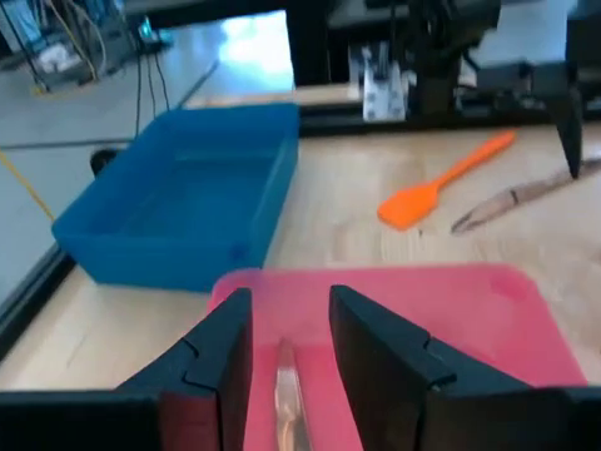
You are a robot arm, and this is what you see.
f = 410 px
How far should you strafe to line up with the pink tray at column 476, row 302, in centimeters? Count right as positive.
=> 13.3
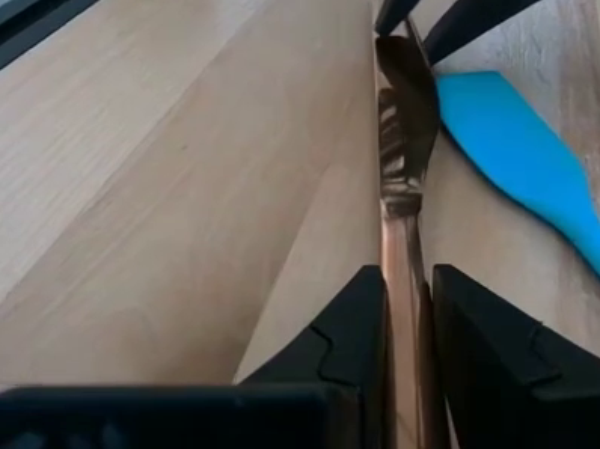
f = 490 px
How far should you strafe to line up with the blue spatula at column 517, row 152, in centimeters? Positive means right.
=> 3.9
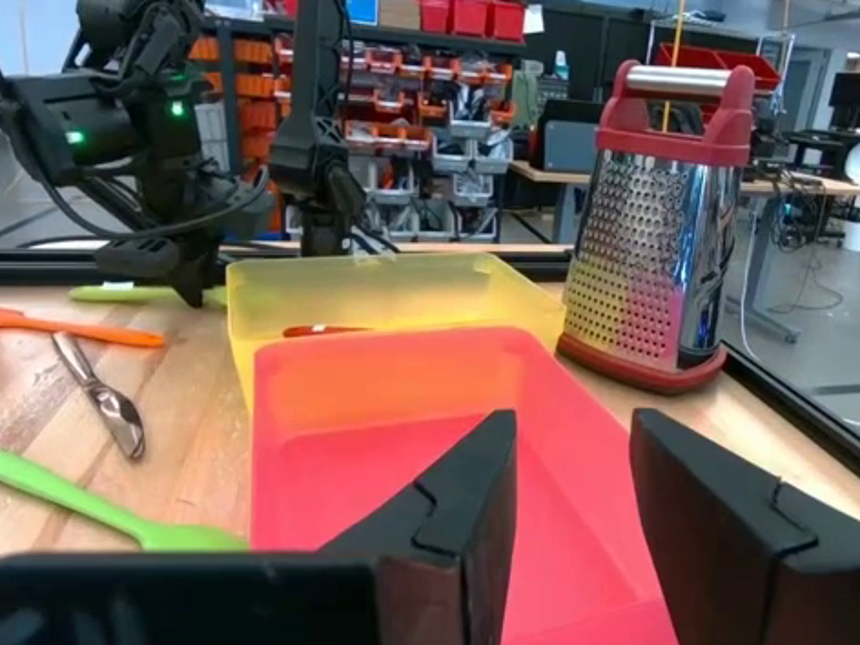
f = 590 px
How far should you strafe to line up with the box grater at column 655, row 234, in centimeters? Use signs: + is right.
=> 10.2
